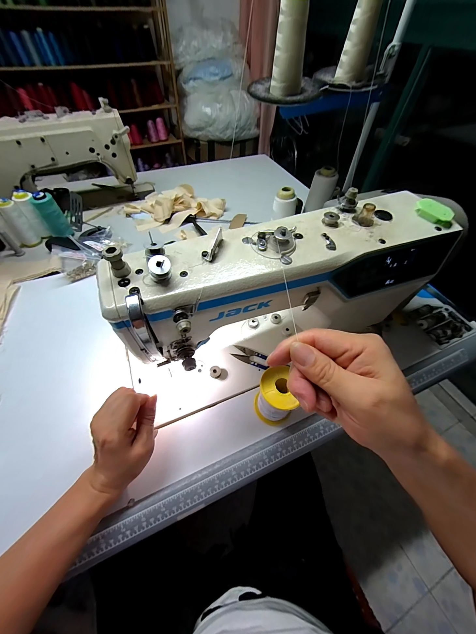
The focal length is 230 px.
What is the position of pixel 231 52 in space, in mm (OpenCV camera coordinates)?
(-34, -1332, 1163)

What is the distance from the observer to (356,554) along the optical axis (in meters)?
0.81

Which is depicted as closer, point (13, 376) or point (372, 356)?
point (372, 356)

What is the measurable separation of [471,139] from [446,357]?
2165mm

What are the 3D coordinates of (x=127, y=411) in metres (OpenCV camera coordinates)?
(-0.135, 0.116, 0.284)

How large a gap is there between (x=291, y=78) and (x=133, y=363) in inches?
21.55

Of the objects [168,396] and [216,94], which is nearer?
[168,396]

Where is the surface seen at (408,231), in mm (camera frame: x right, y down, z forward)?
(217, -108, 294)

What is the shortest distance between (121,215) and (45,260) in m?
0.25

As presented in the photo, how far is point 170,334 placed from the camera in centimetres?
28.0

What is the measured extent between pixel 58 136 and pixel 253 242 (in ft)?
2.15

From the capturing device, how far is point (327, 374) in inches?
6.78

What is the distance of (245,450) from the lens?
1.132ft

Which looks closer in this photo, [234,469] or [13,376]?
[234,469]

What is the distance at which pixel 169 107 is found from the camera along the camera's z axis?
1343mm

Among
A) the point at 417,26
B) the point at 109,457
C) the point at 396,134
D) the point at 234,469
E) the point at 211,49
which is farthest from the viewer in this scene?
the point at 211,49

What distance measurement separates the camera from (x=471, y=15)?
0.70m

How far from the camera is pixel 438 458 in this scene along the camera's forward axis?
0.17m

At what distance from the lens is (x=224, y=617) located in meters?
0.29

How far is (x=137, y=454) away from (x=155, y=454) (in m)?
0.07

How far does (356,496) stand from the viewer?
86.6 cm

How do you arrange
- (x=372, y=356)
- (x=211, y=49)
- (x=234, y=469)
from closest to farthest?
(x=372, y=356), (x=234, y=469), (x=211, y=49)

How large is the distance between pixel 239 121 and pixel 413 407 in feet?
5.37
